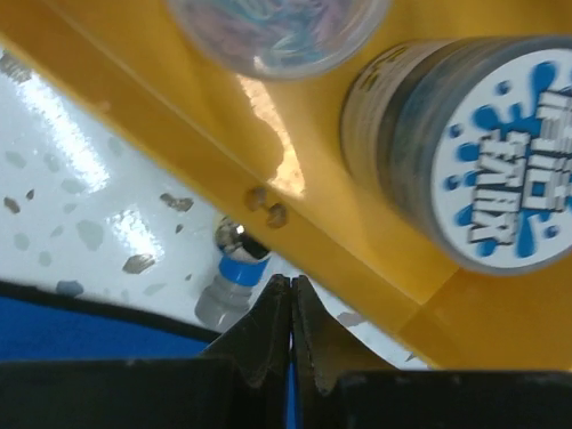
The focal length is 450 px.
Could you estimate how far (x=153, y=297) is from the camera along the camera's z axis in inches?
11.63

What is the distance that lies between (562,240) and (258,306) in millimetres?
88

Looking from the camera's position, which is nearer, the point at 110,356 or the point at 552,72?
the point at 552,72

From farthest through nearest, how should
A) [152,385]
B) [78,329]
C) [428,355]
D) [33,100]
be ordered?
[78,329]
[33,100]
[428,355]
[152,385]

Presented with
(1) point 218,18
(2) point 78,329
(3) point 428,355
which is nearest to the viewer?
(1) point 218,18

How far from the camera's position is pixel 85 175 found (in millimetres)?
262

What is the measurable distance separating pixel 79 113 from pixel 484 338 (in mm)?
233

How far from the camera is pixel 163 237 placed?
28.3 cm

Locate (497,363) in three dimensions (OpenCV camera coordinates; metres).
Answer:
(0.079, 0.056, 0.164)

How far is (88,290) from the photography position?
28.5cm

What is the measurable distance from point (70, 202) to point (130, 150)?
0.048 metres

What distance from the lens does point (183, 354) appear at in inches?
12.18

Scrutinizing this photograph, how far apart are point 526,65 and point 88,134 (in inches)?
8.85

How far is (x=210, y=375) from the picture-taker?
3.3 centimetres

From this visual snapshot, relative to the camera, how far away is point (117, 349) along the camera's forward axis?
0.298 meters

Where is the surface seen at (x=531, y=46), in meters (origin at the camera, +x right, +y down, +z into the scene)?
(0.058, -0.040, 0.106)

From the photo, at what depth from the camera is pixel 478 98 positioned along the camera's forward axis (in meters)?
0.108

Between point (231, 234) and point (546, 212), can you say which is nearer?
point (546, 212)

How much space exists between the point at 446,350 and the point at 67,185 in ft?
0.726

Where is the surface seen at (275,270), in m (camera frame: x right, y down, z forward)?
(-0.007, 0.038, 0.304)

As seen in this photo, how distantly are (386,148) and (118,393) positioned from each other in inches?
4.51

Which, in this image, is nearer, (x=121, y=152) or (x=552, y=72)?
(x=552, y=72)

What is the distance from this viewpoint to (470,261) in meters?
0.122
